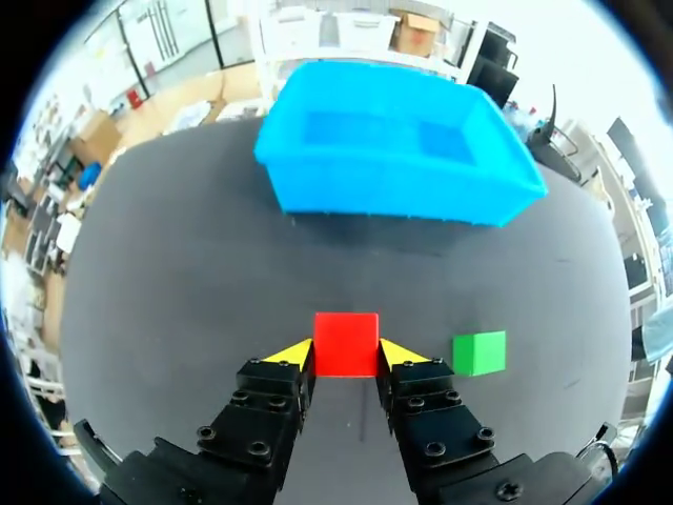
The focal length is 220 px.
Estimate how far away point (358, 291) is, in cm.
16.2
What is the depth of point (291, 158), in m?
0.119
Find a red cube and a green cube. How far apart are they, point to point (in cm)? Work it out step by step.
Red cube: pixel (346, 343), depth ~ 11.0 cm
Green cube: pixel (481, 354), depth ~ 11.9 cm
Offset in the image plane ~ 9.3 cm
Depth offset = 11.9 - 11.0 = 0.9 cm
Distance = sqrt(offset in the image plane**2 + depth offset**2) = sqrt(9.3**2 + 0.9**2) = 9.3 cm
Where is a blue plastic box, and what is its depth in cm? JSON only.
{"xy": [389, 195], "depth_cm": 15.8}
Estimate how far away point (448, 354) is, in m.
0.147
